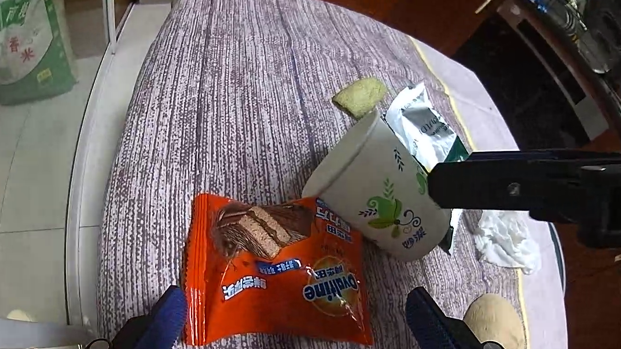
the orange Ovaltine wrapper breadth (centimetres) ... 6.4
the orange Ovaltine wrapper long side (centimetres) ... 9.4
the white paper cup camera distance (centimetres) ... 14.6
